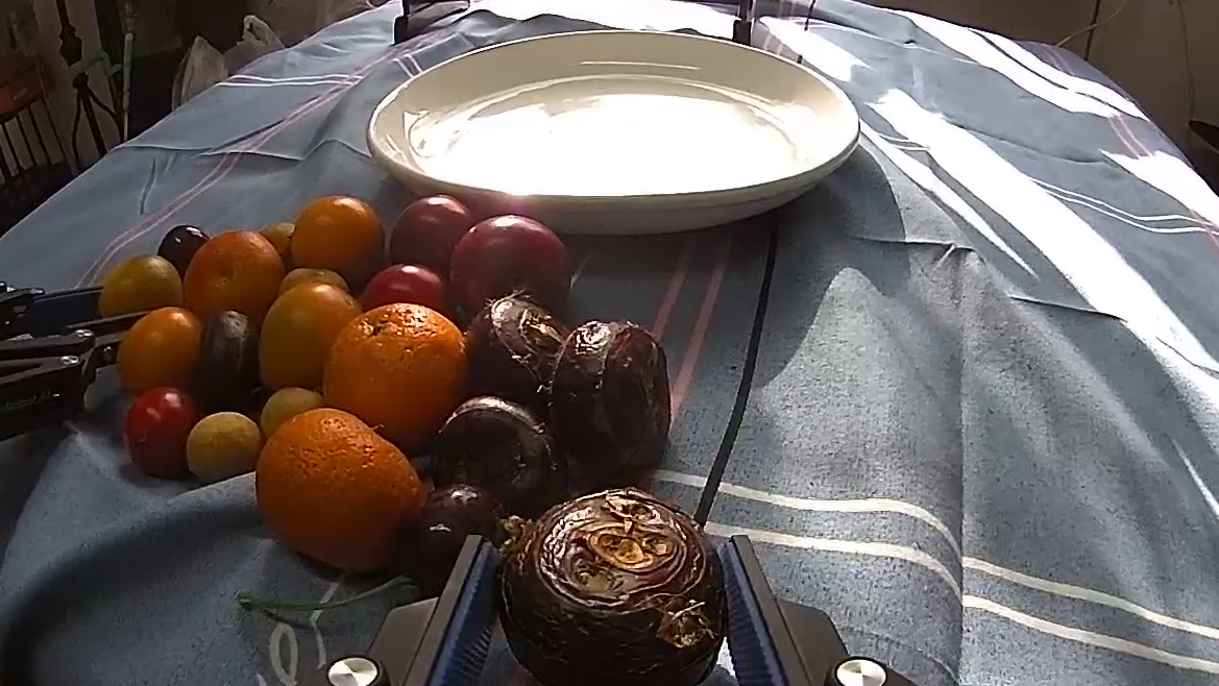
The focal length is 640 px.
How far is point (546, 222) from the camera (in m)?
0.24
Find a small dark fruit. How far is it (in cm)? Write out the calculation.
Location: (492, 445)
Opposite edges: (440, 429), (558, 476)
Size in pixels = sqrt((558 - 440)^2 + (476 - 429)^2) = 127 px
Actual size ≈ 3.3 cm
Depth = focal length * actual size / size in pixels = 640 * 3.3 / 127 = 16.6 cm
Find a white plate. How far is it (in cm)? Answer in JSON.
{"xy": [603, 130], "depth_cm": 34.2}
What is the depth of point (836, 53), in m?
0.50
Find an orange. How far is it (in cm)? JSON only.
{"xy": [336, 492], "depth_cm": 13.4}
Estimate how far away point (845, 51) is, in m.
0.51
